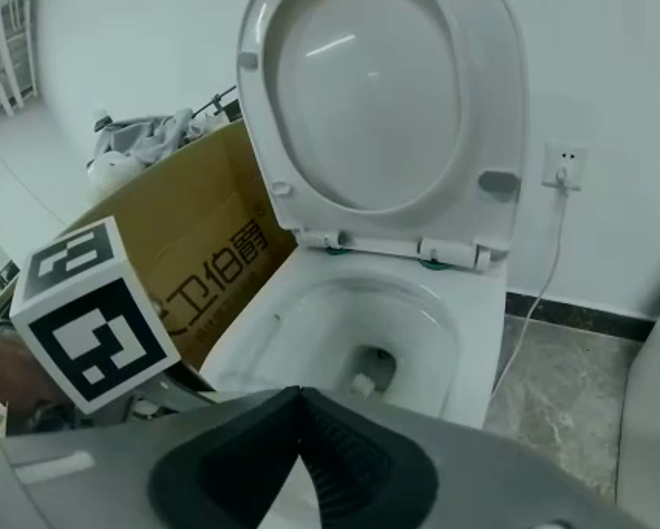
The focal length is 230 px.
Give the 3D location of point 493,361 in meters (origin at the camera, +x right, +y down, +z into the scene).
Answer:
(0.170, 0.096, 0.207)

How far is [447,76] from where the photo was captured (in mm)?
184

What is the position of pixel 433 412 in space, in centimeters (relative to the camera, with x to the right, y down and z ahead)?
(12.8, 17.4, 24.3)

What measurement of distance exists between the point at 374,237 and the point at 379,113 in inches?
6.76

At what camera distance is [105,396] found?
0.251ft

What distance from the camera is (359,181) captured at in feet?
1.009

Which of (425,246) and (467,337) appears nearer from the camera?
(467,337)

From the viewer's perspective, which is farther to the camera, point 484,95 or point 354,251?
point 354,251

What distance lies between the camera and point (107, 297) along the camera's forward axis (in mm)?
77

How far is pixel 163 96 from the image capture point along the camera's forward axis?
64.5 centimetres

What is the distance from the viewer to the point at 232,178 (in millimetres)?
419

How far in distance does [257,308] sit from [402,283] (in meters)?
0.231

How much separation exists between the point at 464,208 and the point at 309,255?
263mm

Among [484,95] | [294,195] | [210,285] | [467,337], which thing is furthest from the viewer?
[210,285]

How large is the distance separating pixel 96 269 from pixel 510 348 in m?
0.794

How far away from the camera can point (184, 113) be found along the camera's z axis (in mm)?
408

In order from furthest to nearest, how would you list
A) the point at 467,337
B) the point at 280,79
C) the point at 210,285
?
the point at 210,285 > the point at 280,79 > the point at 467,337

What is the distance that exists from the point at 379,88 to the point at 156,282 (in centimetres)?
41.9

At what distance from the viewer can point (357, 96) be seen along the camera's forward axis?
24.2 centimetres

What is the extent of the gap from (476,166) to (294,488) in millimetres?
412

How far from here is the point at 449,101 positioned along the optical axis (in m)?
0.198

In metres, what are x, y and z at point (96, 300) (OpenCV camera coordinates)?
(-0.103, 0.015, 0.074)

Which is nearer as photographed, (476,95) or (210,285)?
(476,95)
